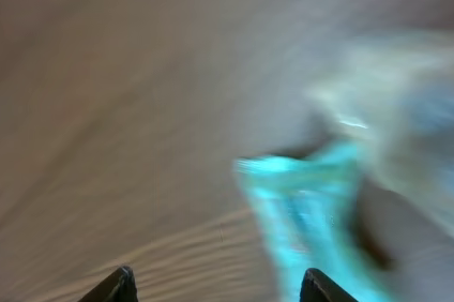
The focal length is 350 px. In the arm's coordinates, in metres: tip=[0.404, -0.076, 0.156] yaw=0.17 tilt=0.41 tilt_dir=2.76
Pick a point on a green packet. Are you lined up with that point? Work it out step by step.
Green packet: pixel (299, 191)
Going straight down, the gripper lands at: (298, 162)
Error right in the image: about 0.002 m
Error up in the image: about -0.021 m
Image right, in the arm's axes = (cos(yaw), sin(yaw)) = (cos(0.17), sin(0.17)) = (0.986, 0.169)
Image up, in the arm's axes = (-sin(yaw), cos(yaw)) = (-0.169, 0.986)
Move = error right * image right + error up * image up = 0.002 * (0.986, 0.169) + (-0.021) * (-0.169, 0.986) = (0.006, -0.020) m
New position = tip + move = (0.404, -0.076) + (0.006, -0.020) = (0.410, -0.096) m
Distance to move = sqrt(0.006^2 + (-0.020)^2) = 0.021 m
Lined up (within 0.02 m)? 0.021 >= 0.02, so no
